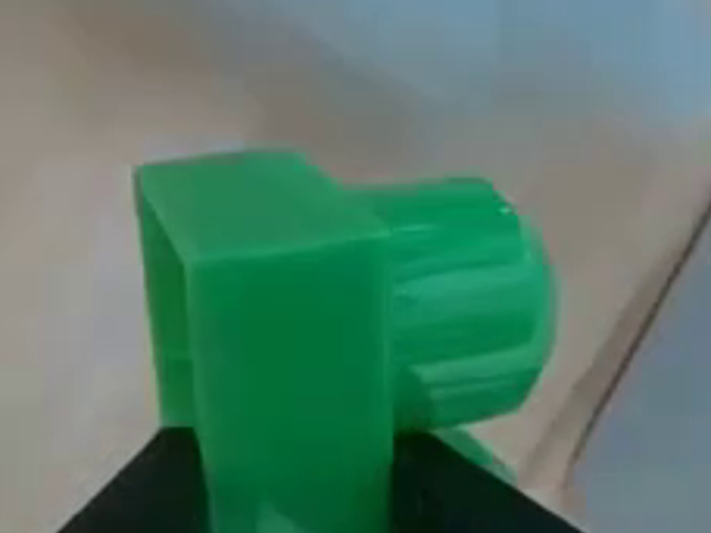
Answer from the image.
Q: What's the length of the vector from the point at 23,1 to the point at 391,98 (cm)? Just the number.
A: 9.2
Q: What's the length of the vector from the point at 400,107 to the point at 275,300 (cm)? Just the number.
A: 17.1
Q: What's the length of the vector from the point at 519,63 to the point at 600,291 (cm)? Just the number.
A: 6.6
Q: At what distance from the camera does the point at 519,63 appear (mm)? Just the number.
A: 276
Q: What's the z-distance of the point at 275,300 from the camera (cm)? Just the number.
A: 8.9
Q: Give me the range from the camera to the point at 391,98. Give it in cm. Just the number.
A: 25.2
